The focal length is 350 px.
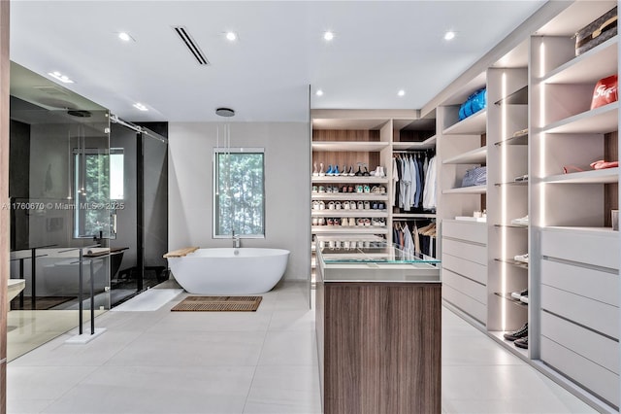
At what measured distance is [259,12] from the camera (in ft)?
7.90

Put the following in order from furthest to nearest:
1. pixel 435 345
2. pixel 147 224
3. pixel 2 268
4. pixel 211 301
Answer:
pixel 147 224, pixel 211 301, pixel 435 345, pixel 2 268

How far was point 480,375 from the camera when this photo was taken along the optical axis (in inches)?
93.6

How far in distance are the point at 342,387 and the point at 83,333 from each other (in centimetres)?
268

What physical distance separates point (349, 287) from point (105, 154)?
3.25 metres

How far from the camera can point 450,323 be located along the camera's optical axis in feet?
11.5

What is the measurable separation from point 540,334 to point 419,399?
4.50ft

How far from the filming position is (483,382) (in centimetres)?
228

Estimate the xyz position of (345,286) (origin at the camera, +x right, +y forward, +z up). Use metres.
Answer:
(0.18, 1.72, -0.39)

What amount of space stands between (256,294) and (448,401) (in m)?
3.03

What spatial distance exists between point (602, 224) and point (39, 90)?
4502 millimetres

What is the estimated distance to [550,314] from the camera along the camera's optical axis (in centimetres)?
237

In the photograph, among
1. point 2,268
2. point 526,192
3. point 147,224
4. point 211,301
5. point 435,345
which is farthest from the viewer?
point 147,224

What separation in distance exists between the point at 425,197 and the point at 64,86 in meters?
4.61

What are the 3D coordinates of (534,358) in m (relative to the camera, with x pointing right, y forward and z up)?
(1.62, 2.51, -1.09)

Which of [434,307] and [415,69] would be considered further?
[415,69]

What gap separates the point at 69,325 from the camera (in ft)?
10.6

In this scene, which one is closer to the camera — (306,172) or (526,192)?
(526,192)

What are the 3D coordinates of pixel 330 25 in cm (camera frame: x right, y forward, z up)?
(15, 259, 135)

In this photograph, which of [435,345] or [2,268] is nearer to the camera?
[2,268]

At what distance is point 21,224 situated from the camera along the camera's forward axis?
264 centimetres

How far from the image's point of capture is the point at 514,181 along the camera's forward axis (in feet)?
9.45

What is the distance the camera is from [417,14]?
7.93ft
